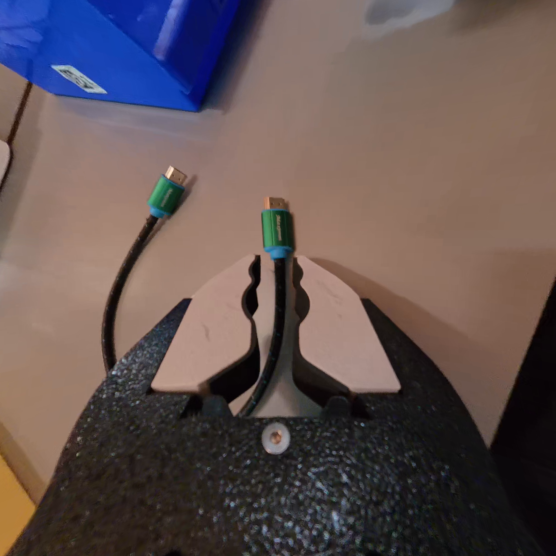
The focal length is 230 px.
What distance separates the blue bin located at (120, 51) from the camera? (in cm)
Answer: Roughly 15.1 cm.
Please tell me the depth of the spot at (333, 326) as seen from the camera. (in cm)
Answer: Close to 8.1 cm.
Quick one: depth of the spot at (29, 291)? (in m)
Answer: The spot at (29, 291) sits about 0.263 m away.
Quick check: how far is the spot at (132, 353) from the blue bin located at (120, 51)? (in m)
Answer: They're about 0.196 m apart.
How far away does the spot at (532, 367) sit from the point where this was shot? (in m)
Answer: That's 0.114 m.
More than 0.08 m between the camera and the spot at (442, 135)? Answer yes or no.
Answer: Yes
